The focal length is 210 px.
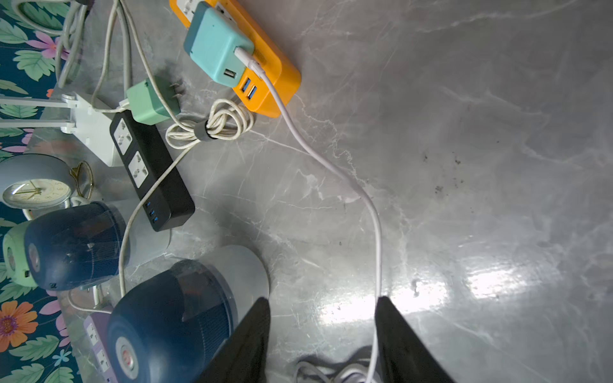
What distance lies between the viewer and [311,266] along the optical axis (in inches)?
8.52

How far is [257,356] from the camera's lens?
0.078m

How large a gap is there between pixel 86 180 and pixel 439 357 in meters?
0.607

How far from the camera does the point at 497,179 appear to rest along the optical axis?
0.479 ft

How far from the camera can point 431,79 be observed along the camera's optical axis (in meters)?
0.157

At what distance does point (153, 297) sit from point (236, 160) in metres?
0.140

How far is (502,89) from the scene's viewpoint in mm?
140

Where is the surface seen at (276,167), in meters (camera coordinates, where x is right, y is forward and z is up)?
(-0.040, 0.223, 0.018)

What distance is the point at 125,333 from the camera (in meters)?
0.156

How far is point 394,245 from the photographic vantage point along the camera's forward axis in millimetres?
180

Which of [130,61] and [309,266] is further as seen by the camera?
[130,61]

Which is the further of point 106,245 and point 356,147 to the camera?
point 106,245

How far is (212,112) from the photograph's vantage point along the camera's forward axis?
0.215 m

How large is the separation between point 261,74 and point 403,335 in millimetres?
171

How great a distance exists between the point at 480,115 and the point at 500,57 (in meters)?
0.034

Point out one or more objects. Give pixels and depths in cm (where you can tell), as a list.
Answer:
- teal adapter [216,50]: 16.7 cm
- white cable [378,240]

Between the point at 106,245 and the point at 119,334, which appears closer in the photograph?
the point at 119,334

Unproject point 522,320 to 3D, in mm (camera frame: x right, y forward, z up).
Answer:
(142, 148, -87)
